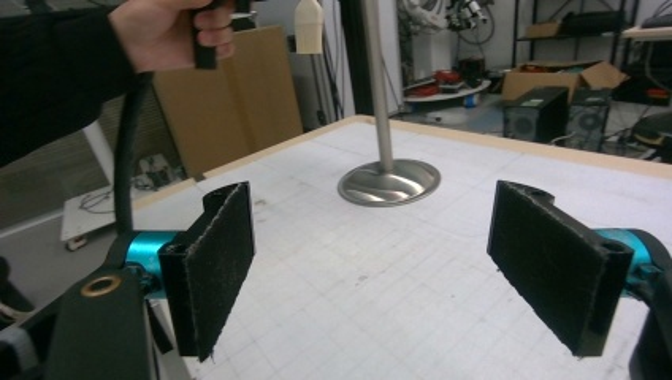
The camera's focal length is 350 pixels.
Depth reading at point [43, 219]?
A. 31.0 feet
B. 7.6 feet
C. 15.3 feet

B

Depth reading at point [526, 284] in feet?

0.3 feet.

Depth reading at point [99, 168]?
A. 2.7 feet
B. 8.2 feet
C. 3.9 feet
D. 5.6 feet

B

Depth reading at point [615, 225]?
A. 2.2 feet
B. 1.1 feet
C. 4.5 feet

B

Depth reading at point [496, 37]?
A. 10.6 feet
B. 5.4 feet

A

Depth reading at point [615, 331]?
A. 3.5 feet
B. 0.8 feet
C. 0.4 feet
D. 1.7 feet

B

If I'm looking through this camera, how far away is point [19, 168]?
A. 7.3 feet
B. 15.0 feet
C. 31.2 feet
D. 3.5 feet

A

